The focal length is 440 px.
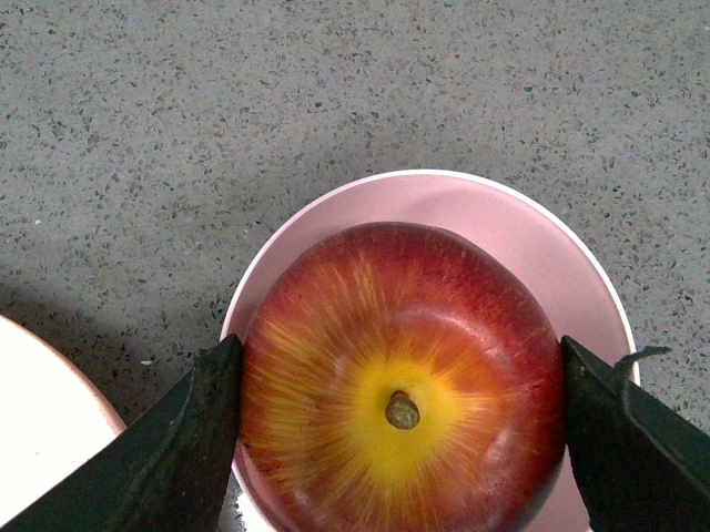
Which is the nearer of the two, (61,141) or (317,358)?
(317,358)

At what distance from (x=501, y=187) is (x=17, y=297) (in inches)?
6.63

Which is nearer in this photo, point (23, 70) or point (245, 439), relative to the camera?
point (245, 439)

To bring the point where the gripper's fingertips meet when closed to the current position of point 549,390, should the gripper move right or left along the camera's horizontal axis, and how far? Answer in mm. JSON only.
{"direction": "right", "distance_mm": 27}

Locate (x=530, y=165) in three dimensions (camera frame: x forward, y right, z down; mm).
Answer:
(187, 75, -45)

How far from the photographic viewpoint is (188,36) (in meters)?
0.19

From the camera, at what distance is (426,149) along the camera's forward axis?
0.18 m

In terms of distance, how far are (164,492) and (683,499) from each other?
7.5 centimetres

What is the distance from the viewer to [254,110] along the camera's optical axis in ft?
0.60

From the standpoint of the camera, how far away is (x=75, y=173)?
0.558 ft

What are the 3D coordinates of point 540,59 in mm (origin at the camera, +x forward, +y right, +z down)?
(199, 84, -97)

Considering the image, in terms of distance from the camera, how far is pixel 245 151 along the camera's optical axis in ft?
0.58

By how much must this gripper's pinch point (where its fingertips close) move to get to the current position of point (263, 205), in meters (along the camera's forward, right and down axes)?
(0.072, -0.046, -0.045)

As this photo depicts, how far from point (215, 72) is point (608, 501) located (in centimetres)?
19.5

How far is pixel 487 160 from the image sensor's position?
18.6 cm

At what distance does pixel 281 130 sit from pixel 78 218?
0.09 meters

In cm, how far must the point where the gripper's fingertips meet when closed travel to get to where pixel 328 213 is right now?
5.0

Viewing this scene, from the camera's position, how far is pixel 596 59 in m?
0.20

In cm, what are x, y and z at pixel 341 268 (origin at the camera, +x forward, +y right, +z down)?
(8.9, -0.3, -0.1)

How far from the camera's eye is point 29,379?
131 millimetres

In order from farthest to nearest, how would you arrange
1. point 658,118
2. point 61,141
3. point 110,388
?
point 658,118 → point 61,141 → point 110,388

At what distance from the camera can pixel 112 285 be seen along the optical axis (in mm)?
160

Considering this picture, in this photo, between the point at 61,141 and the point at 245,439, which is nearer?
the point at 245,439

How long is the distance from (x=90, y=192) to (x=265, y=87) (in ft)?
0.27

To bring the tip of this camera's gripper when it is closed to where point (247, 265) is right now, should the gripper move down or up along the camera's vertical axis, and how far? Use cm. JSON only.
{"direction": "up", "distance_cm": 2.1}

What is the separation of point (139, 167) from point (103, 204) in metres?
0.02

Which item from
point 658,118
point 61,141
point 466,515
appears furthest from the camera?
point 658,118
